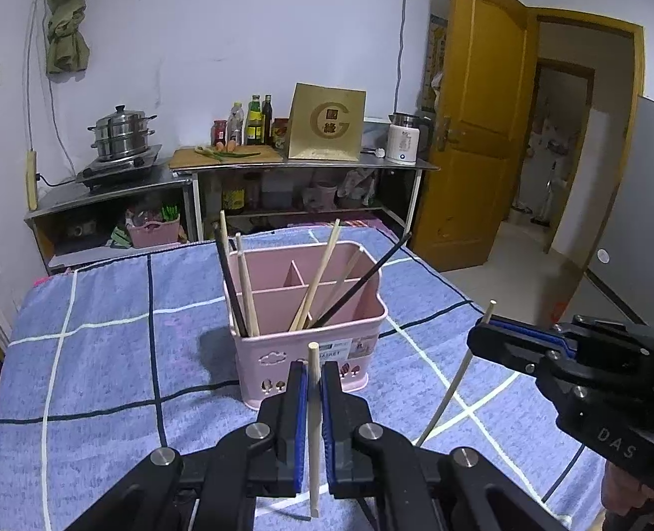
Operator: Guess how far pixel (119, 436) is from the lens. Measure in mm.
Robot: Looks like 229 millimeters.
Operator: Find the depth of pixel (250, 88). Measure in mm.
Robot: Roughly 1322 millimeters from the viewpoint.
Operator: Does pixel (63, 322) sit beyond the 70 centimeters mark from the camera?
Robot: no
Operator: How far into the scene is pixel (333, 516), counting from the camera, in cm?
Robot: It's roughly 20.4 centimeters from the lens.
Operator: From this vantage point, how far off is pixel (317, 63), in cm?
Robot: Roughly 136.1 centimeters from the viewpoint.
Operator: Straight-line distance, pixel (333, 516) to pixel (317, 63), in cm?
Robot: The distance is about 173.0 centimeters.
